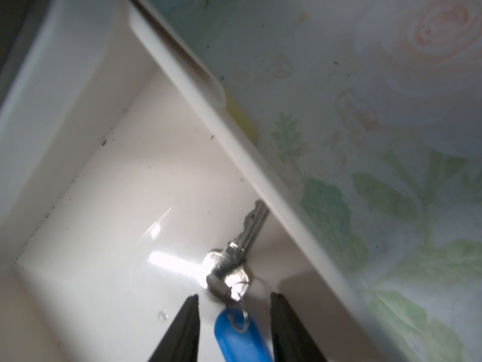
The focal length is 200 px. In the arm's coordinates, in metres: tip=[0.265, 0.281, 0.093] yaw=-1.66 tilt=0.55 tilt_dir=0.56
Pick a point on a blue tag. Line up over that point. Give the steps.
Blue tag: at (238, 335)
Spot straight below the gripper: (234, 296)
Offset right in the image ≈ 0.003 m
Offset up in the image ≈ -0.015 m
Image right, in the arm's axes = (cos(yaw), sin(yaw)) = (cos(-1.66), sin(-1.66)) = (-0.089, -0.996)
Image up, in the arm's axes = (-sin(yaw), cos(yaw)) = (0.996, -0.089)
Move = offset right · image right + offset up · image up = 0.003 · (-0.089, -0.996) + (-0.015) · (0.996, -0.089) = (-0.015, -0.002) m
New position = tip + move = (0.265, 0.281) + (-0.015, -0.002) = (0.250, 0.279) m
Distance to move = √((-0.015)² + (-0.002)²) = 0.015 m
Lined up to begin with (within 0.02 m)? 0.015 < 0.02, so yes
